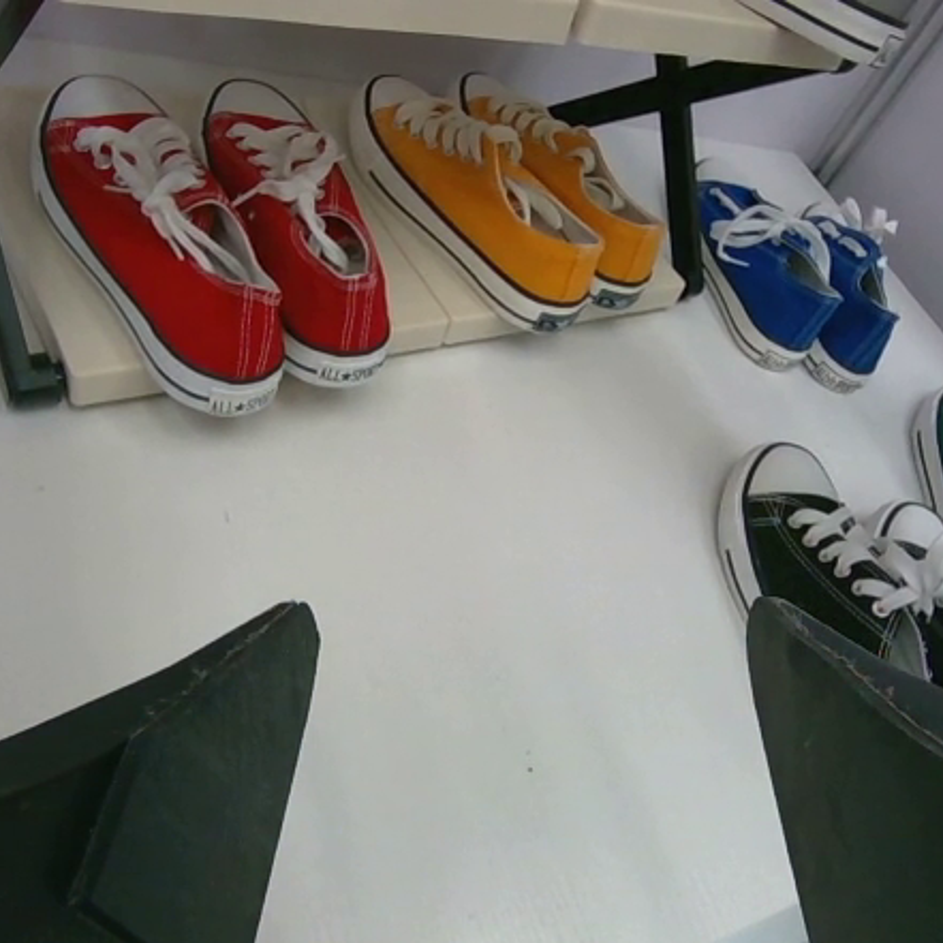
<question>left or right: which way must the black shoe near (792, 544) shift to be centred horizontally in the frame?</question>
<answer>left</answer>
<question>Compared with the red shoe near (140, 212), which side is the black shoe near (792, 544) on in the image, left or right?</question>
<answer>right</answer>
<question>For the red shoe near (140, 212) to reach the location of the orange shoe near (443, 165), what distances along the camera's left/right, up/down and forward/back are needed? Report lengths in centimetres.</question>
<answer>right 14.7 cm; up 7.8 cm; forward 12.8 cm</answer>
